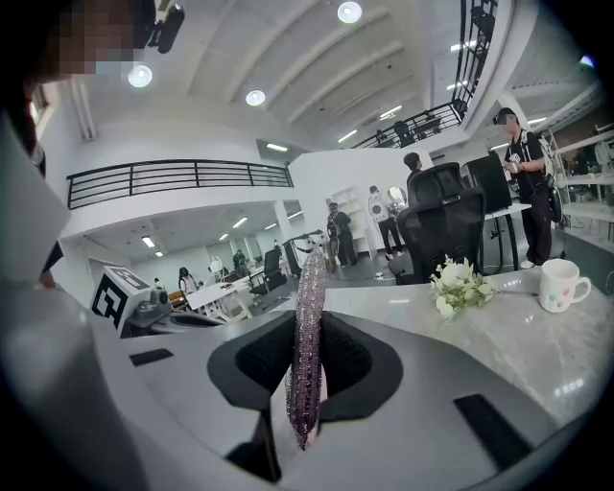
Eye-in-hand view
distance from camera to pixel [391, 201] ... 306.5 centimetres
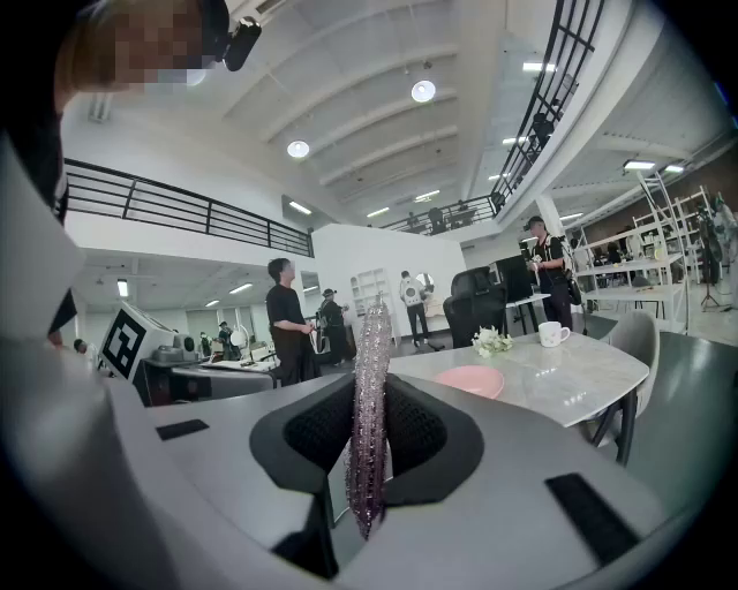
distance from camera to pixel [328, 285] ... 471.5 centimetres
